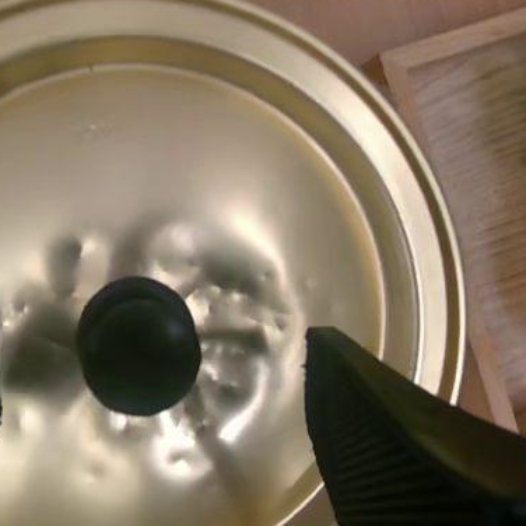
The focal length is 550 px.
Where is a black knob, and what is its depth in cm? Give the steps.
Location: (137, 337)
Edge pixels: (120, 280), (156, 413)
Size in the image = √((156 − 120)² + (413 − 280)²) = 138 px
Real size ≈ 3.0 cm
Depth = focal length × real size ÷ size in the image = 550 × 3.0 ÷ 138 = 12.0 cm
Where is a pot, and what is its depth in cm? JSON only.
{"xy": [62, 141], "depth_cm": 13.5}
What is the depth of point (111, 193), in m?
0.14
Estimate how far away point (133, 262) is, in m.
0.13
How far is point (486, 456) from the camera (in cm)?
6.2
